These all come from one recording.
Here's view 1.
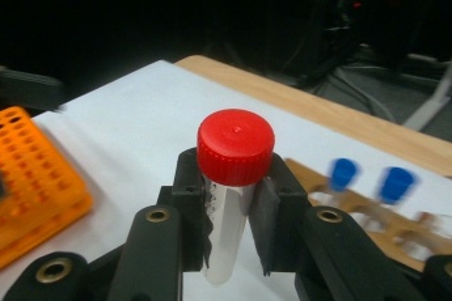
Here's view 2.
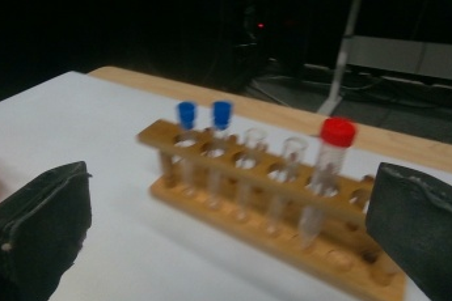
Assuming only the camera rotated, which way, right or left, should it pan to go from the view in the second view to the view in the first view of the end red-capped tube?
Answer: right
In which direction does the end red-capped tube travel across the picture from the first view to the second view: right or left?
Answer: right
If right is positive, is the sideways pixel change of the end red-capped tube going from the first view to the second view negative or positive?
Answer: positive
